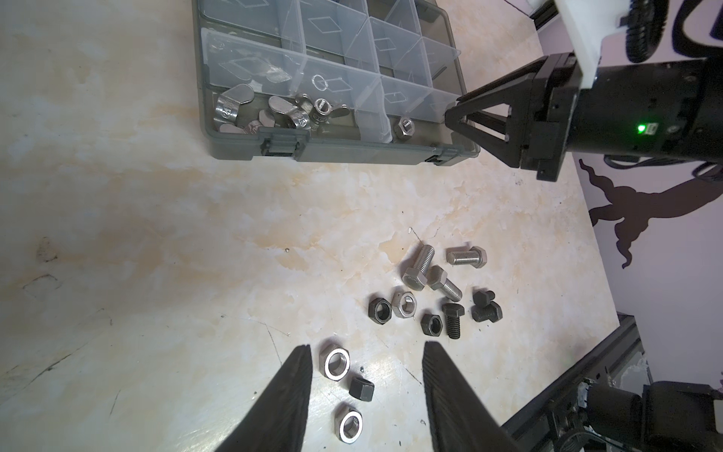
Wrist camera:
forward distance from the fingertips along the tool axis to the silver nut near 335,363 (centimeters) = 8
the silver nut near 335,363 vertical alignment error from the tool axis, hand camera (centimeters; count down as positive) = 12
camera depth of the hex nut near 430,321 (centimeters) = 27
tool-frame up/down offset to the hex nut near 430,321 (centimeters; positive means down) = 13
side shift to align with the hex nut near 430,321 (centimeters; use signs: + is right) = 7
